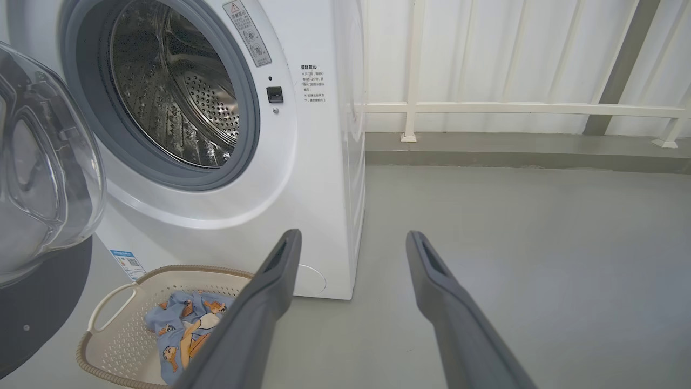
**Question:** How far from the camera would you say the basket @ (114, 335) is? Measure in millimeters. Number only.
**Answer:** 455

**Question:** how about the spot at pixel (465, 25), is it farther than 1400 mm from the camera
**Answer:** nope

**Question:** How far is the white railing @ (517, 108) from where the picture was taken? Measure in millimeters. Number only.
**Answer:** 1072

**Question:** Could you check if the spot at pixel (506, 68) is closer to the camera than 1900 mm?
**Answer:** yep

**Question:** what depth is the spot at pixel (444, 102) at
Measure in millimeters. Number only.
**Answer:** 1118

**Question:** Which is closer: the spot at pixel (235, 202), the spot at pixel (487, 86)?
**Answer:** spot at pixel (235, 202)

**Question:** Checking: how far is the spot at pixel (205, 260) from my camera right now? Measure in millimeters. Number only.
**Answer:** 563

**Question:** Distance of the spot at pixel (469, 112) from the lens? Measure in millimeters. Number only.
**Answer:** 1120

